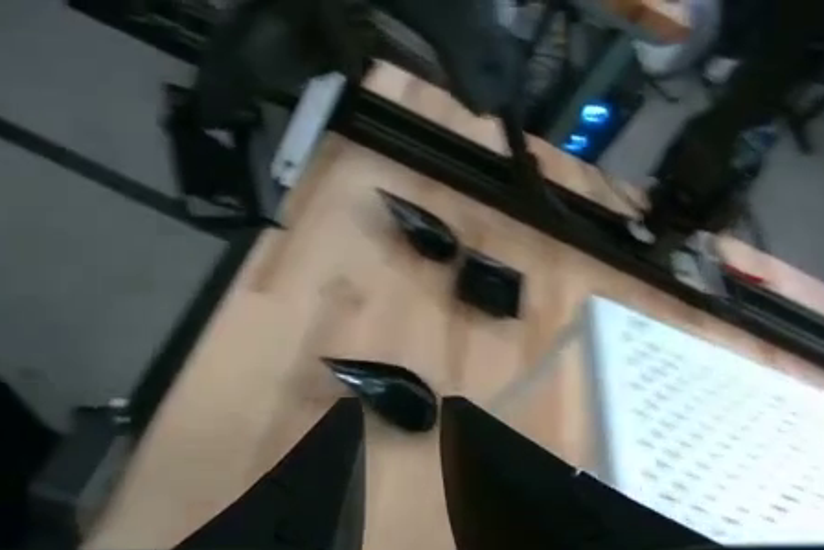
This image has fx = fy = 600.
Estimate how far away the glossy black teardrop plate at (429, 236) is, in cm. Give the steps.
Real span ≈ 8.4 cm
Edge pixels: (384, 191), (452, 259)
Span in pixels = √((452 - 384)² + (259 - 191)²) = 96 px
Distance = focal length × real span / span in pixels = 600 × 8.4 / 96 = 52.5 cm
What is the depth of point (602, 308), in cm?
31.4
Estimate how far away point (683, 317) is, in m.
0.61
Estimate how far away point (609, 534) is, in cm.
6.2
